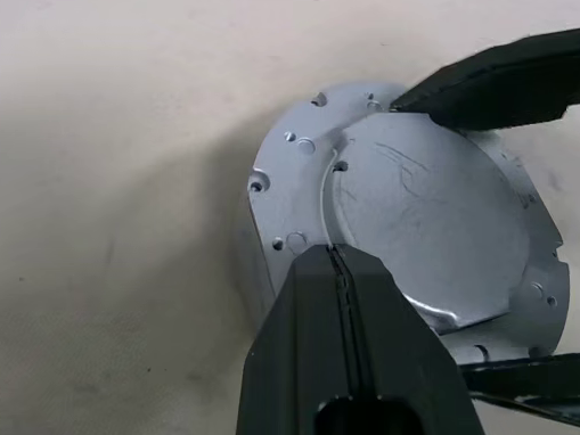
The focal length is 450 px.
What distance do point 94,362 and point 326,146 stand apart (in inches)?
3.27

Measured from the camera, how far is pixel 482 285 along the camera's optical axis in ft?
0.37

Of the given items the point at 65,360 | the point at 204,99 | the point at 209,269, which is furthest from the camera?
the point at 204,99

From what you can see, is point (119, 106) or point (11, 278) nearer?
point (11, 278)

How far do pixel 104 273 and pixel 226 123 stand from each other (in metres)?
0.07

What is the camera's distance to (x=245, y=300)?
0.13 m

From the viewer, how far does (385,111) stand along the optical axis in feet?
0.45

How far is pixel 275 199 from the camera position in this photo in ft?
0.38

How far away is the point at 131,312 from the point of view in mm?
120

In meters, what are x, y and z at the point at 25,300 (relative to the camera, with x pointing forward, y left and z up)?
(0.114, 0.068, -0.021)

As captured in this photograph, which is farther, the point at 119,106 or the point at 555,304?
the point at 119,106

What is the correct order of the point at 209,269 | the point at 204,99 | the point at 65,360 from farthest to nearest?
the point at 204,99 > the point at 209,269 > the point at 65,360

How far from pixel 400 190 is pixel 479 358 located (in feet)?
0.15

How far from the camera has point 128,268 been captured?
0.412 feet

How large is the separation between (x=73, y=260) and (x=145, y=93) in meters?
0.06

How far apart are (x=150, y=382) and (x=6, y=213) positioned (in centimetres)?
6.1

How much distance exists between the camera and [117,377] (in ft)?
0.37

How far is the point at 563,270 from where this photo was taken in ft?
0.41

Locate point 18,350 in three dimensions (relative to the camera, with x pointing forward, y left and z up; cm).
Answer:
(10.9, 6.6, -3.2)

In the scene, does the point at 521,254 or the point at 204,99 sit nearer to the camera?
the point at 521,254

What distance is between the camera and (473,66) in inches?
4.99

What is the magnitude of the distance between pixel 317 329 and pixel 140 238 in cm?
8.1

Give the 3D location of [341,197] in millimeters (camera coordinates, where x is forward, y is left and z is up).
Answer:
(115, -13, 5)
